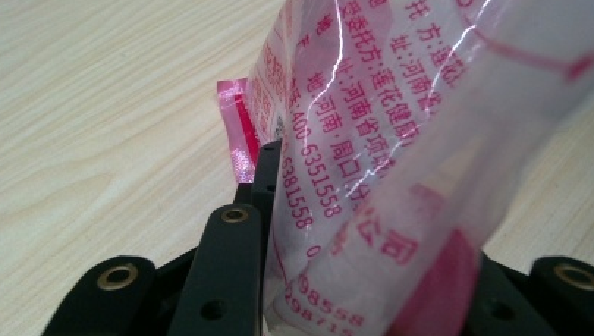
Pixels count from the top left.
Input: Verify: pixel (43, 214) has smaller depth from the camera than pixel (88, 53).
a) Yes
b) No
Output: a
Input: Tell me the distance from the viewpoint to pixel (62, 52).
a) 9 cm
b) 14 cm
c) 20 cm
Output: c
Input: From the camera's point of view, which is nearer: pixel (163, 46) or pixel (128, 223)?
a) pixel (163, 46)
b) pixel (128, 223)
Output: b
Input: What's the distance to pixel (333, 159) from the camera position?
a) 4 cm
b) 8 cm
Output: b
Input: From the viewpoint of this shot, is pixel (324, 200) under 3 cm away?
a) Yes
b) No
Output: b
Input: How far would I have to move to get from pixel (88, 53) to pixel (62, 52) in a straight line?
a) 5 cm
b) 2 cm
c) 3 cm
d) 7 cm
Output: b
